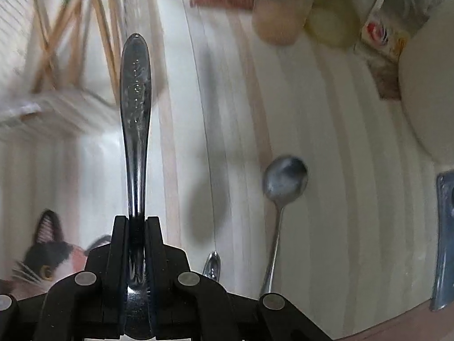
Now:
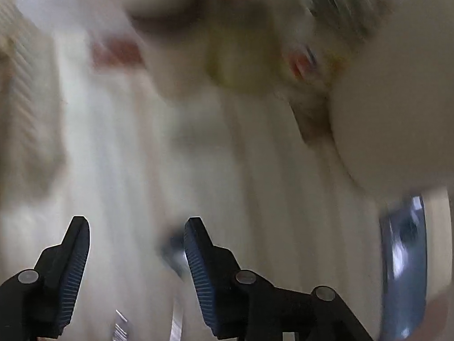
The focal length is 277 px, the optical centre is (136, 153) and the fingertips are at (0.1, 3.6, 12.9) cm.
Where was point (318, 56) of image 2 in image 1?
[386, 27]
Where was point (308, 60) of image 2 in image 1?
[380, 28]
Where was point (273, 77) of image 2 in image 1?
[356, 37]
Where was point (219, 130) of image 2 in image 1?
[313, 75]
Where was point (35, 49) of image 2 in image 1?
out of view
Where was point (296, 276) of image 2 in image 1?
[377, 223]
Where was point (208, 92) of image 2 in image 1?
[303, 41]
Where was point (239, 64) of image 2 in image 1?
[335, 19]
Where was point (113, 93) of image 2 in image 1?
[214, 28]
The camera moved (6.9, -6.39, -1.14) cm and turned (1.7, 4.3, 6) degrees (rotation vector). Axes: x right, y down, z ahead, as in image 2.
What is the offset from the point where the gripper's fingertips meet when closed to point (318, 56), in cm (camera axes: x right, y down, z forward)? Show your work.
Same point in image 1: (386, 27)
Lens distortion: too large to triangulate
Depth ≈ 22.5 cm
Right of the camera ≈ 18.6 cm
Down from the camera ≈ -9.9 cm
Offset = (right, down, depth) − fingertips = (18.6, -9.9, 22.5) − (0.1, 3.6, 12.9) = (18.5, -13.5, 9.6) cm
Between the fingers? no
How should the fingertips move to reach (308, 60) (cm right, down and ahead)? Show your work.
Same point in image 1: (380, 28)
Lens distortion: too large to triangulate
Depth ≈ 22.4 cm
Right of the camera ≈ 17.0 cm
Down from the camera ≈ -9.2 cm
Offset = (right, down, depth) − fingertips = (17.0, -9.2, 22.4) − (0.1, 3.6, 12.9) = (16.9, -12.8, 9.5) cm
Between the fingers? no
